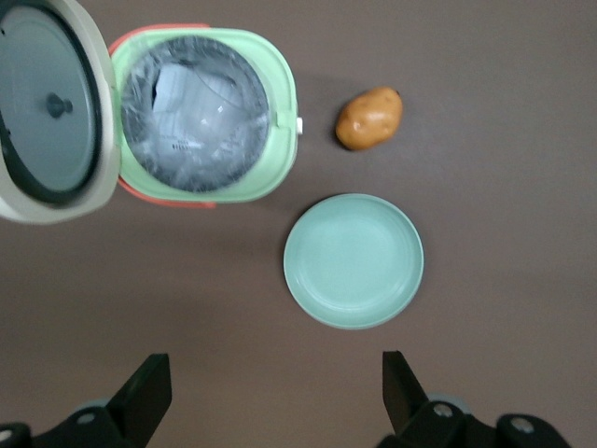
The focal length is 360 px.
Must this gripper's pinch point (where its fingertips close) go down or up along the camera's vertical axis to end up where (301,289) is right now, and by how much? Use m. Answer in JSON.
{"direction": "down", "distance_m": 0.043}

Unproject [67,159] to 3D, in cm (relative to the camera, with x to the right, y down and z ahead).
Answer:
(-19.5, -5.4, 29.6)

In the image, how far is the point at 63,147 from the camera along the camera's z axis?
11.49 inches

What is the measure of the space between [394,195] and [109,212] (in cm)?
41.9

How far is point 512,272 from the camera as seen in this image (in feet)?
1.735

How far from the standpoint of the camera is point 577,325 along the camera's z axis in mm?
541

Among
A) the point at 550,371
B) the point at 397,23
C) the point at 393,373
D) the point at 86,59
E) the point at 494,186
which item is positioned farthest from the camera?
the point at 550,371

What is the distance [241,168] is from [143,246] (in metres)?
0.283

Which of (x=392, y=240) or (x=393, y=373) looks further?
(x=392, y=240)

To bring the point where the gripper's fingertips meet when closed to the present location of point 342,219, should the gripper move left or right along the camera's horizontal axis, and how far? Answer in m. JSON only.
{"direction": "right", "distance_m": 0.067}

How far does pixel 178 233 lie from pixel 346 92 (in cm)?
31.5

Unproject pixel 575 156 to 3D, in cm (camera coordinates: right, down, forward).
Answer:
(38.0, -9.5, 49.6)

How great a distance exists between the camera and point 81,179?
0.308 metres

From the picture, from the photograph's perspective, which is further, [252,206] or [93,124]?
[252,206]

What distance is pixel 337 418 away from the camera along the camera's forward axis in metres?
0.582

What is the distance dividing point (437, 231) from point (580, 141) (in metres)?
0.227

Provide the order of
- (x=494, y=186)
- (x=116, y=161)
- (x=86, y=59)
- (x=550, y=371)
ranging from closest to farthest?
(x=86, y=59) < (x=116, y=161) < (x=494, y=186) < (x=550, y=371)

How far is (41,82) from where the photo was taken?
0.889 ft

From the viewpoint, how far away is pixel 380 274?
1.734ft

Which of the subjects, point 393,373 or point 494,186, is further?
point 494,186

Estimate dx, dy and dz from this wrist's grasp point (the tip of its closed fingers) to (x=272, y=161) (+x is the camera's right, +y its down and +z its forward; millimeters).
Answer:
(-19, -113, 190)

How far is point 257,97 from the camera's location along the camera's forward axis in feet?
1.047

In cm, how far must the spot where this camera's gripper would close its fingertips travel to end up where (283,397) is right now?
48.0

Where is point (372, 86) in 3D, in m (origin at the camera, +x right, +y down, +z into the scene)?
(0.095, -0.188, 0.487)

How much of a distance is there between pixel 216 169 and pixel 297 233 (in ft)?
0.641

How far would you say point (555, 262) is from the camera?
1.720ft

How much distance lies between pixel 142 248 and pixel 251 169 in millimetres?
289
